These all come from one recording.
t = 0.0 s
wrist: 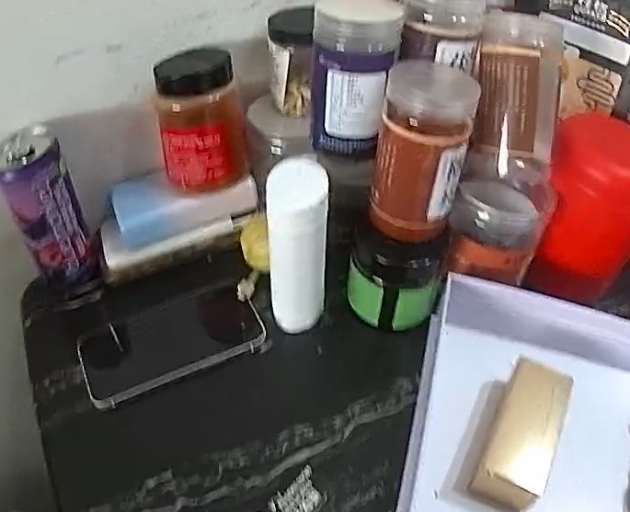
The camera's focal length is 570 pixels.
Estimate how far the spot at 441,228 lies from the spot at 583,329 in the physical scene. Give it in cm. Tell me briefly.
Best guess: 14.0 centimeters.
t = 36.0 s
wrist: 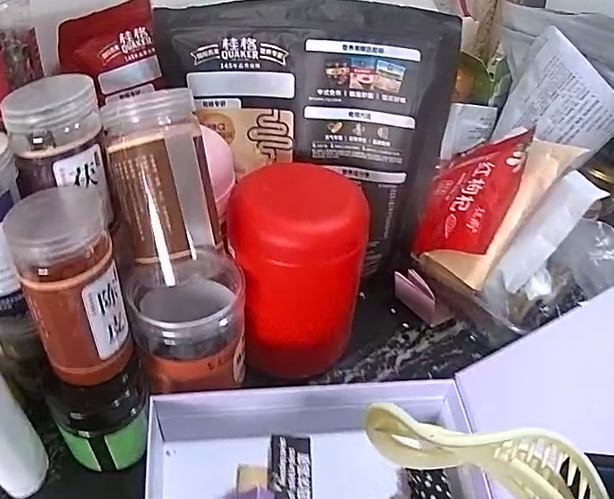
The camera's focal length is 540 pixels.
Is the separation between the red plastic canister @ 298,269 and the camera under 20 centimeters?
nope
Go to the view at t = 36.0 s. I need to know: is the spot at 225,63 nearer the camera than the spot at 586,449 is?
nope
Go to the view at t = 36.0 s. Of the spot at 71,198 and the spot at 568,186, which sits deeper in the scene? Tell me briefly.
Farther: the spot at 568,186
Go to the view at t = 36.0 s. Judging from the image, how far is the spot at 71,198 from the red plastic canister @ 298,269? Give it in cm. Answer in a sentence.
The distance is about 15.4 centimeters.
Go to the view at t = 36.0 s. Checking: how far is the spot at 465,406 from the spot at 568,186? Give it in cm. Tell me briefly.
About 22.4 centimeters apart.
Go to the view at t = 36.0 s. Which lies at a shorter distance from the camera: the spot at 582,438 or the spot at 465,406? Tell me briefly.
Should be the spot at 582,438.
